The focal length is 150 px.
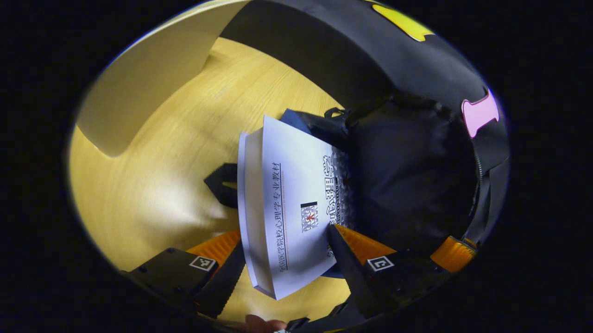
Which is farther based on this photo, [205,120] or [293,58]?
[293,58]

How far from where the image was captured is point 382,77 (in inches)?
9.53

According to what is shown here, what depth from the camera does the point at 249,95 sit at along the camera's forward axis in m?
0.182

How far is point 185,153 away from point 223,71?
15.0cm

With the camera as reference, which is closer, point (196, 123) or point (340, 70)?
point (196, 123)

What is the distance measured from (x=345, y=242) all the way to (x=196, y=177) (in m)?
0.158

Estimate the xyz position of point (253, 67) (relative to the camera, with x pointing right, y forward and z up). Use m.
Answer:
(-0.075, 0.193, 0.204)

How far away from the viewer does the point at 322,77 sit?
30.2cm

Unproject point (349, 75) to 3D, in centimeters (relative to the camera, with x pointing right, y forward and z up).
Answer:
(13.1, 27.2, 26.0)

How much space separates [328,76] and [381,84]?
0.139 m

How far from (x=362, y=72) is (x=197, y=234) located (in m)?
0.451

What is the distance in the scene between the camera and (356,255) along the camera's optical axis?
80 millimetres

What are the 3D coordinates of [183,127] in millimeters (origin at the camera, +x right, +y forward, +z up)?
(-125, 121, 51)

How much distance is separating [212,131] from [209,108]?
0.119 feet

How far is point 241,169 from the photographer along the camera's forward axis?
0.109 metres

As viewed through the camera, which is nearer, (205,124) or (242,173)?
(242,173)

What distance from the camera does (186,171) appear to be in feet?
0.398

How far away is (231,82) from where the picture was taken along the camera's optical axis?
0.161 metres

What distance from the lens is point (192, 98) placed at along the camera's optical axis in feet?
0.416

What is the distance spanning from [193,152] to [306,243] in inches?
5.91

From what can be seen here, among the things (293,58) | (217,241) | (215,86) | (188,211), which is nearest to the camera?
(217,241)

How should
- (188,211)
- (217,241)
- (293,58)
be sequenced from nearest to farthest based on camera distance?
(217,241) → (188,211) → (293,58)

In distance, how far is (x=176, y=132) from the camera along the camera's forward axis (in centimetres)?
11.6
